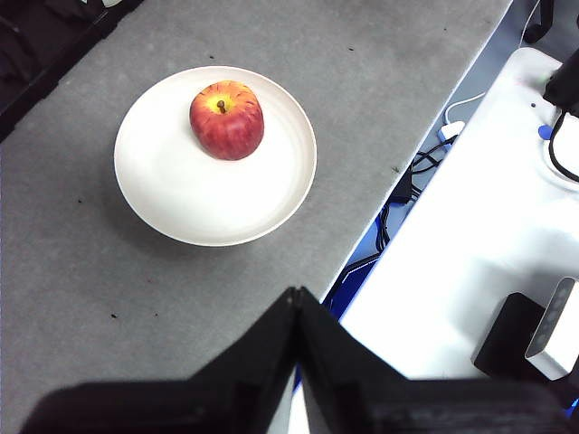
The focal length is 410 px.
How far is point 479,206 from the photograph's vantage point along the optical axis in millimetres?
445

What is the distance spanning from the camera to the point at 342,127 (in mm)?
463

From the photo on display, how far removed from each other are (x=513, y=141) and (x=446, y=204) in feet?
0.394

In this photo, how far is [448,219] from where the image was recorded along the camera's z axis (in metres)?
0.437

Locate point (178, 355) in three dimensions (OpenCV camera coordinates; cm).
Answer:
(-10.8, 12.7, 37.9)

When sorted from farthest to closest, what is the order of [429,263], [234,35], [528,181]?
[234,35]
[528,181]
[429,263]

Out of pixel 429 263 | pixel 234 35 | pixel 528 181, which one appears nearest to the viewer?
pixel 429 263

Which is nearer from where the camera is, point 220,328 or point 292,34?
point 220,328

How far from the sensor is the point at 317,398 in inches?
3.51

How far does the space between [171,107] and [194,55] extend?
79mm

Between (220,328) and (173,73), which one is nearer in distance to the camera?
(220,328)

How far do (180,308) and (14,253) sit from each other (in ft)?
0.555

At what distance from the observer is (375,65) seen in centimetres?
49.2

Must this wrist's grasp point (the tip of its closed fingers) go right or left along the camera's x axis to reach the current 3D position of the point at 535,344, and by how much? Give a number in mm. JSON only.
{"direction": "right", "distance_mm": 179}

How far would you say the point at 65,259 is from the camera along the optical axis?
0.399 meters

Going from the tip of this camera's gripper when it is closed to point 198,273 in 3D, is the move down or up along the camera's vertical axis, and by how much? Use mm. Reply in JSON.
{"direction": "down", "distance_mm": 28}

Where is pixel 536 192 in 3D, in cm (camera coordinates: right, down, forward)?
(26.5, -2.8, 45.5)

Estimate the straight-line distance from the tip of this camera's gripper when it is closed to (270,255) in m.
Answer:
0.283

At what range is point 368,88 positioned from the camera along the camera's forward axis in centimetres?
48.1

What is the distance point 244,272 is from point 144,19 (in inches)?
12.94

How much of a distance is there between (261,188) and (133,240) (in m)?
0.137

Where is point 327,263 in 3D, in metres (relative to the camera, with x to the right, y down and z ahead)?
(0.032, 0.046, 0.415)

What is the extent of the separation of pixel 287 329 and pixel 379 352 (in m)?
0.315

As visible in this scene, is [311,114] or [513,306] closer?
[513,306]

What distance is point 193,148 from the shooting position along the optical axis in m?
0.436

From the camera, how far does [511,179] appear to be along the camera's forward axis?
45.9 centimetres

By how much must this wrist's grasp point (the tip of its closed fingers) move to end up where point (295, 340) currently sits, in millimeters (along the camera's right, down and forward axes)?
(0, 7, -20)
